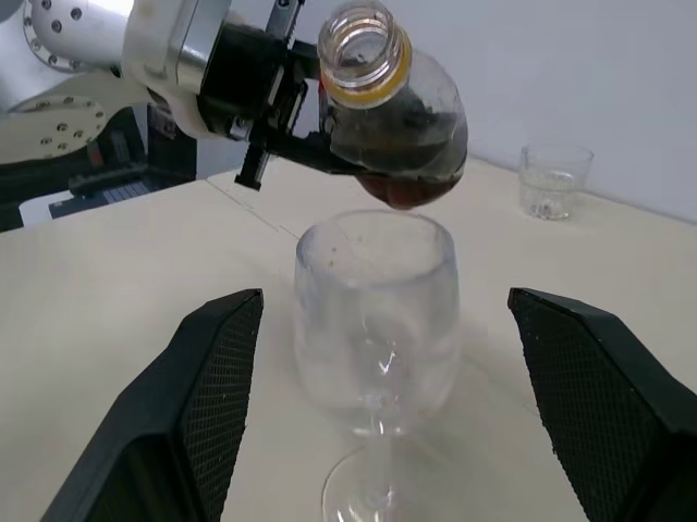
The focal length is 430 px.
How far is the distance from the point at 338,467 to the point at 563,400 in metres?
0.22

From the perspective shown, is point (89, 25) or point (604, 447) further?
point (89, 25)

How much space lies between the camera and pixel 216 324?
75 mm

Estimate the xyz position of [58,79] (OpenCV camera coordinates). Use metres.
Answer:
(-0.138, -0.088, 0.206)

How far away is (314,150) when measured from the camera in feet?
0.69

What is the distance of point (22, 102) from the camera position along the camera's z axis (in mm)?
209

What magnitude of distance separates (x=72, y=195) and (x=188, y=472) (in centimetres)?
111.0

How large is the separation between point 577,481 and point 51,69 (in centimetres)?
25.8

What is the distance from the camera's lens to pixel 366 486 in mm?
260

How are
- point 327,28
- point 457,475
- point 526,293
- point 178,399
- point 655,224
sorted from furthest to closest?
point 655,224 → point 457,475 → point 327,28 → point 526,293 → point 178,399

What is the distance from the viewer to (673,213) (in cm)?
53.5

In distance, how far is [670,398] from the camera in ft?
0.20

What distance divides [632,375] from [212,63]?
0.618ft

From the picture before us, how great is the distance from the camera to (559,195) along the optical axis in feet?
1.76

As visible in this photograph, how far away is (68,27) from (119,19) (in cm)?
2.7

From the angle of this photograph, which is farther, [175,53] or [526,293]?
[175,53]

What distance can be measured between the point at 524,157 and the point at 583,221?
109 mm

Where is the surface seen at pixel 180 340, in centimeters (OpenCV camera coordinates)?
(-2.8, 1.3, 7.2)

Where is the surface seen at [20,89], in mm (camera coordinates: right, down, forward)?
(-157, -84, 207)

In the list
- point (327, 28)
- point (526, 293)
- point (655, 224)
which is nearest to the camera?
point (526, 293)

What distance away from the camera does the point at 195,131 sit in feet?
0.72

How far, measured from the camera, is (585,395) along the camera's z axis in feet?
0.23

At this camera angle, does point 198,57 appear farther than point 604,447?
Yes
